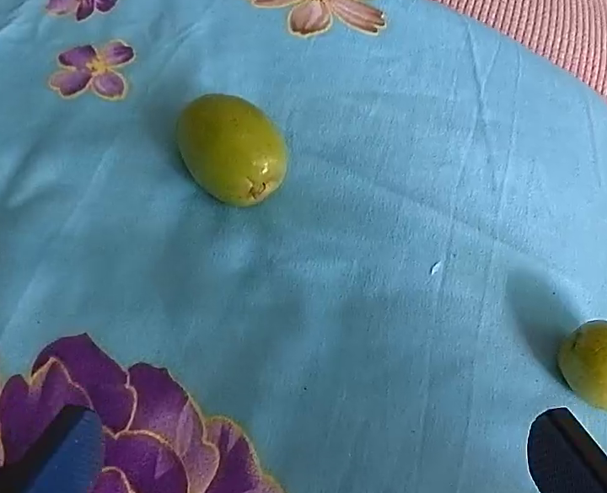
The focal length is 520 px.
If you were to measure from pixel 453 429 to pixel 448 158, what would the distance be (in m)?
0.134

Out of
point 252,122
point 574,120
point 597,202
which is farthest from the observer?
point 574,120

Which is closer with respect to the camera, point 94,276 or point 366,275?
point 94,276

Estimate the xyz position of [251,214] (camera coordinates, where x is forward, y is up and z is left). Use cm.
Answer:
(21.2, 1.3, 2.1)

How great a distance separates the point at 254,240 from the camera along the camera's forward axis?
0.207 metres

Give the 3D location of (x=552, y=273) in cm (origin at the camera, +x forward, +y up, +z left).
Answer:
(23.6, -1.3, -12.3)

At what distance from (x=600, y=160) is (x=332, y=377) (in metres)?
0.230

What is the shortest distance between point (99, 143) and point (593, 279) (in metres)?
0.251

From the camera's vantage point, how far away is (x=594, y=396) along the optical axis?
0.632 feet

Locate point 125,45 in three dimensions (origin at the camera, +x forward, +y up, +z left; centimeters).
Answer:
(23.6, 10.1, 9.0)

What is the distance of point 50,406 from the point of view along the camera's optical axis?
152 mm

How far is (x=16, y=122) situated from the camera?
0.658 ft

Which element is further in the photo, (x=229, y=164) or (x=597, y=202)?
(x=597, y=202)

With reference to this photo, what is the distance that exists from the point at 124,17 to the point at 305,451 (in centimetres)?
22.9

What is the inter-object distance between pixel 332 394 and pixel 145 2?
0.224 metres

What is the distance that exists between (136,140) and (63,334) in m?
0.091

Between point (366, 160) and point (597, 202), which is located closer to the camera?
point (366, 160)

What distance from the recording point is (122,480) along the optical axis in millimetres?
147

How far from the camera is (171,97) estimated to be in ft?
0.749

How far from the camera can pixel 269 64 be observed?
0.829 ft

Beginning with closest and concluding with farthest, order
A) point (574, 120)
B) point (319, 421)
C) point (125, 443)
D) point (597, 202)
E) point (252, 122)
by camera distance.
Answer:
point (125, 443) < point (319, 421) < point (252, 122) < point (597, 202) < point (574, 120)

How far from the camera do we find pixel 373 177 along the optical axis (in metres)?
0.235

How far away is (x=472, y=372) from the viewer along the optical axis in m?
0.200
